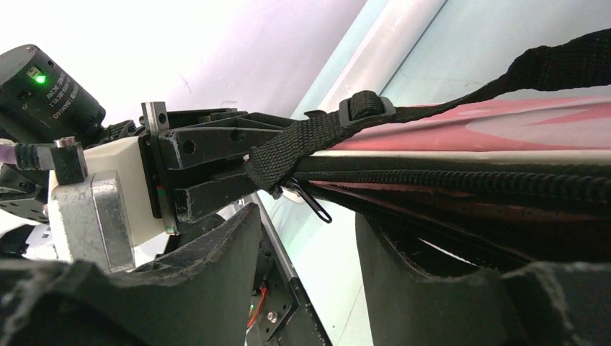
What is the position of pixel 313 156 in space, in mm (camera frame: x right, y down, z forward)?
(2, -7, 122)

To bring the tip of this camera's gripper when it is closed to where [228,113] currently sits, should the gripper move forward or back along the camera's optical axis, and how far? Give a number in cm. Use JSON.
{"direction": "forward", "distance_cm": 8.5}

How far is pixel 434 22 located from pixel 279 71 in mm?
339

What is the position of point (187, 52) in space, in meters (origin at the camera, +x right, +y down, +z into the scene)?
(-0.234, -0.234, 0.600)

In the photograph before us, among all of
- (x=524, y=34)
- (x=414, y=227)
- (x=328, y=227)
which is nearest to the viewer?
(x=414, y=227)

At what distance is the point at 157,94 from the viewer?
0.611 m

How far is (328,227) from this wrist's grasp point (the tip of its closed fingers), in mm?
273

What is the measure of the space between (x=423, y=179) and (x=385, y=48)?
1.328ft

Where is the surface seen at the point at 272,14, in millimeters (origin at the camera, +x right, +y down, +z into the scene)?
(-72, -322, 623)

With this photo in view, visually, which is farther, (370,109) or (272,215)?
(272,215)

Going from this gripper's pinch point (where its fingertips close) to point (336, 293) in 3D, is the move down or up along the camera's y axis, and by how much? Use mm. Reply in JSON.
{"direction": "down", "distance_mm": 118}

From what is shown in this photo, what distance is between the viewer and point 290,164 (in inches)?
5.05

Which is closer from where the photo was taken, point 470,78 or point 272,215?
point 470,78

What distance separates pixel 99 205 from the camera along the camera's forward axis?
0.126 meters

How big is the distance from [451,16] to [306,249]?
36.8 cm

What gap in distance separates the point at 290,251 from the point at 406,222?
36.7 cm

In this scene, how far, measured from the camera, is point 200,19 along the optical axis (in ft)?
1.922

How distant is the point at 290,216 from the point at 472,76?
317mm

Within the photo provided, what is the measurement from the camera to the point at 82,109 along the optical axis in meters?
0.201

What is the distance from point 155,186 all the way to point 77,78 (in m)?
0.531

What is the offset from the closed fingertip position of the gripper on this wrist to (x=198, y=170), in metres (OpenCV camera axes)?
(-0.065, -0.020, 0.038)

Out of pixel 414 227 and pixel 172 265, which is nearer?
pixel 172 265

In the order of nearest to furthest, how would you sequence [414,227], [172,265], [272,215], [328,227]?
[172,265] < [414,227] < [328,227] < [272,215]

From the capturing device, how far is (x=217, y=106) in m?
0.659

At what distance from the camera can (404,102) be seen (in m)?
0.405

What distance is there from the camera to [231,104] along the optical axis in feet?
2.188

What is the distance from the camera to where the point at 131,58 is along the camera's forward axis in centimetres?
57.3
